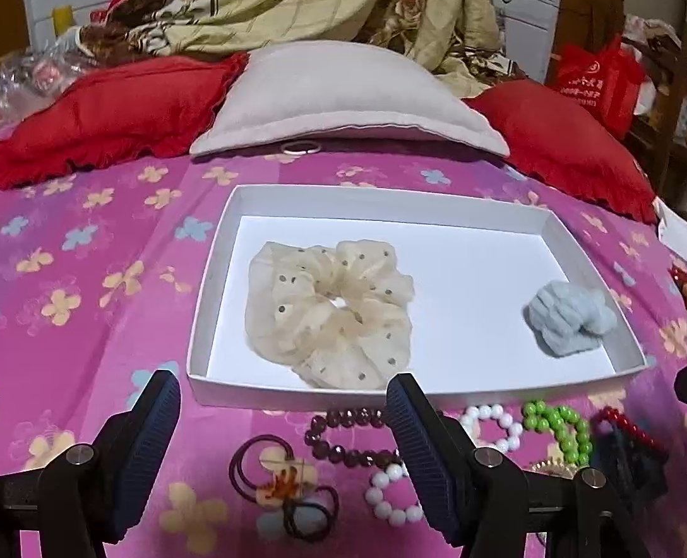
1. Need depth of point (206, 39) from the camera. Give it in inches. A rough figure will do.
28in
2. For the white shallow box seen at (224, 228) and the cream dotted scrunchie seen at (328, 313), whose distance to the camera is larger?
The white shallow box
3. What distance is the white pillow seen at (338, 95) from the camera at in inches? A rough figure will do.
18in
4. quick q: point (521, 45) under 20in from the cam? Return a boolean.
False
5. Depth of point (473, 173) from the viewer in inches? A rough figure will do.
19in
6. What's the range from the camera to the pale blue fuzzy scrunchie seen at (568, 319) in inches? A rough figure will do.
10in
7. Along the viewing direction, how far away is point (384, 119) in inches? A rough figure will do.
18in
8. Can you tell how far point (314, 44) is from the camera in inches? A rough figure will do.
21in
